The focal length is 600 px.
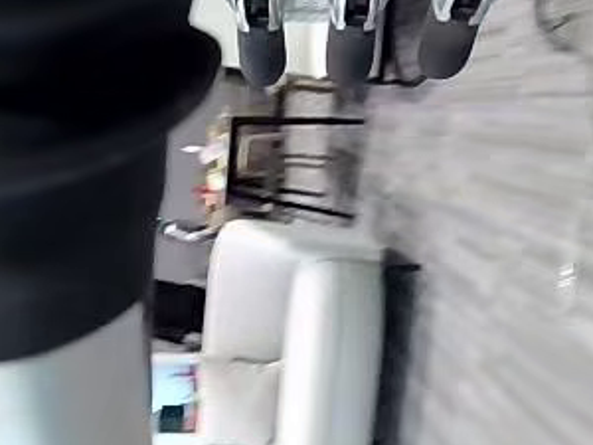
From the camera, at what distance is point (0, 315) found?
8.0cm

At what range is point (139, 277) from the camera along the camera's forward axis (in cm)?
8.9

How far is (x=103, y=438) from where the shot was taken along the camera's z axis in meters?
0.102

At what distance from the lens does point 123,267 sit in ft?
0.279

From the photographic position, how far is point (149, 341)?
0.107 m

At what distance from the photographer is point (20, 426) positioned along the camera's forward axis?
0.300 feet

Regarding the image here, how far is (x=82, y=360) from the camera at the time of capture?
0.090 meters

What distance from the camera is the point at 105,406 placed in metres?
0.098

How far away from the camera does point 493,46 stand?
1035mm
